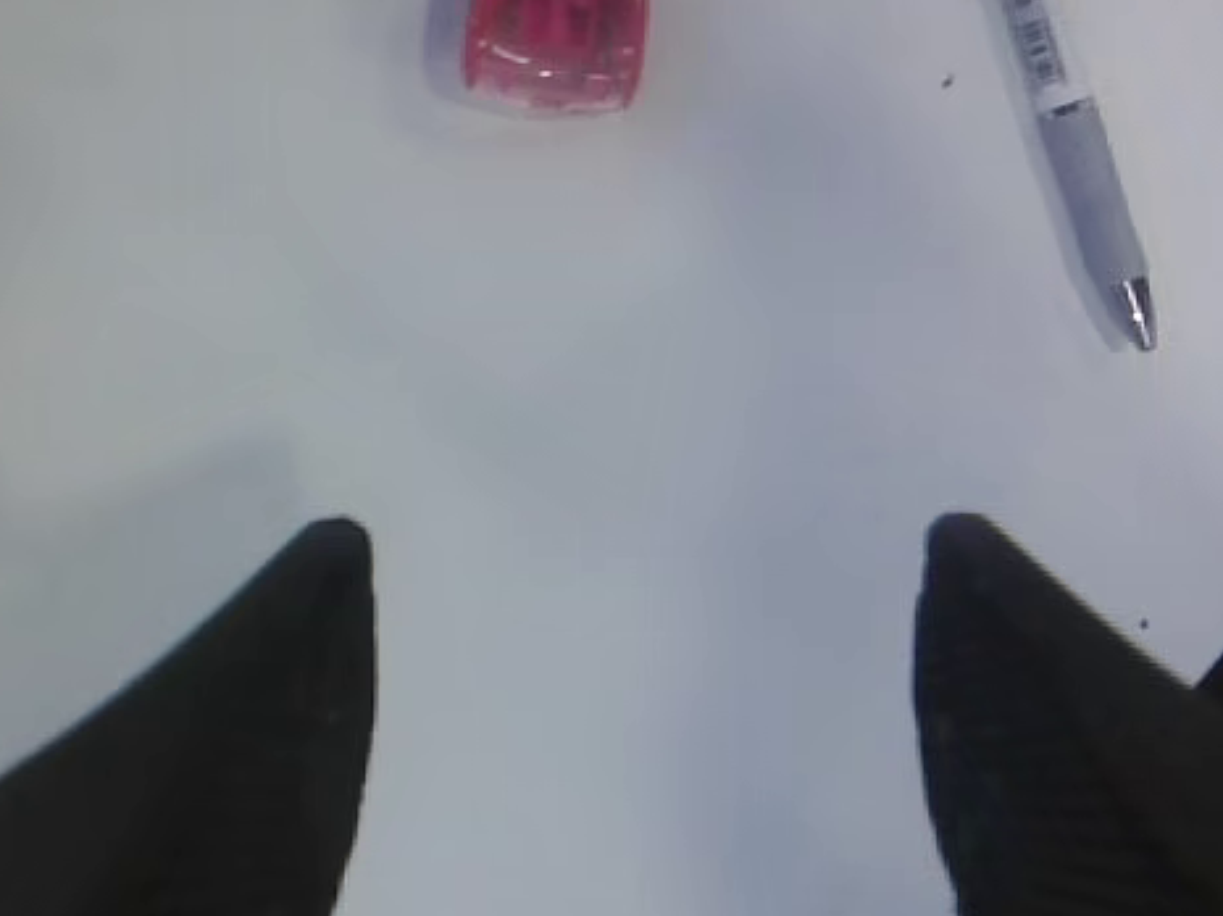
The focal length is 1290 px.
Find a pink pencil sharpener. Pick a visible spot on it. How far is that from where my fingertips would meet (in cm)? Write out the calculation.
Where the fingertips would meet: at (651, 608), depth ~ 12.0 cm
Pink pencil sharpener: at (556, 27), depth ~ 26.0 cm
Ahead = object depth - fingertip depth = 26.0 - 12.0 = 14.0 cm
Right of the fingertips ~ -1.6 cm
Down from the fingertips ~ -8.0 cm
Total distance = sqrt(ahead**2 + right**2 + down**2) = sqrt(14.0**2 + (-1.6)**2 + (-8.0)**2) = 16.2 cm
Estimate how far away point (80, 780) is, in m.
0.077
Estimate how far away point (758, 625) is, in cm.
27.3
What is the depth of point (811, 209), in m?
0.279
